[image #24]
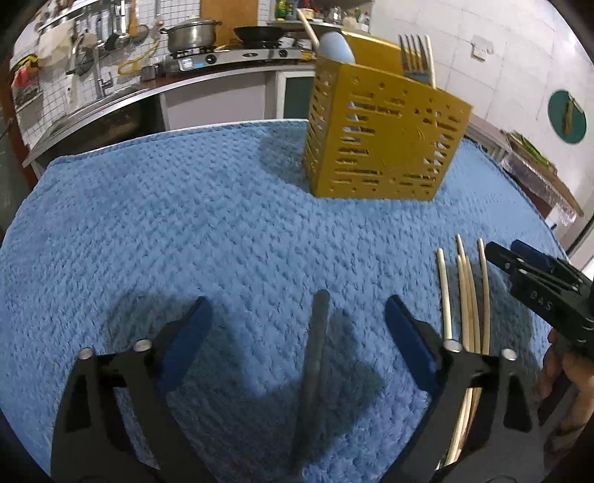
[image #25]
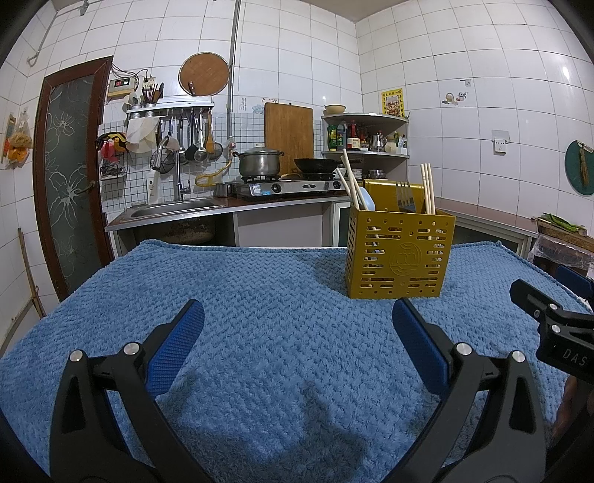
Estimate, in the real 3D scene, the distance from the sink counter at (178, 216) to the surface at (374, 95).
203.3 cm
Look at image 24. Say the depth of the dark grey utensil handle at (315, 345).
12.9 cm
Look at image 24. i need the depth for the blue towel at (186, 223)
18.3 cm
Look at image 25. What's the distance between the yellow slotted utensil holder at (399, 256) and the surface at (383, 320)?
9.0 cm
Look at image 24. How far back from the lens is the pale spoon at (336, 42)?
15.3 cm
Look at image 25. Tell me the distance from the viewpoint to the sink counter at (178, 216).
89.3 cm
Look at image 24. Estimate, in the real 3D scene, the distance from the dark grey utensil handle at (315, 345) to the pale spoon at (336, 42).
24.8 cm
